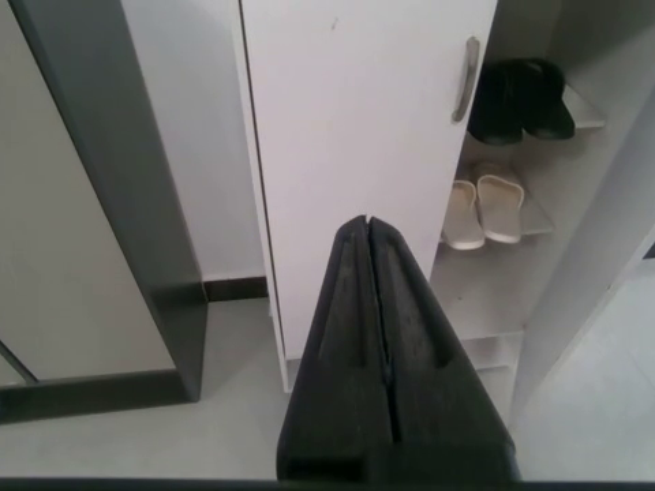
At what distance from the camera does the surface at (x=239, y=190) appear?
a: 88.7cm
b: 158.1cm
a

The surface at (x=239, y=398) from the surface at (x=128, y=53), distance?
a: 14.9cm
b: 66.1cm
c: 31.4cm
b

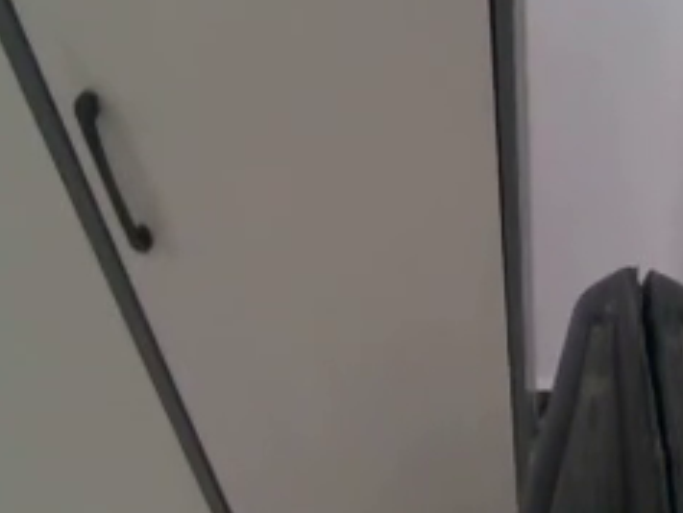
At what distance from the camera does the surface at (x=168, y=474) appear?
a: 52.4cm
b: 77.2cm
b

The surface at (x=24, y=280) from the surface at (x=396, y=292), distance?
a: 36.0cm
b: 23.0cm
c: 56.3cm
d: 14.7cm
b

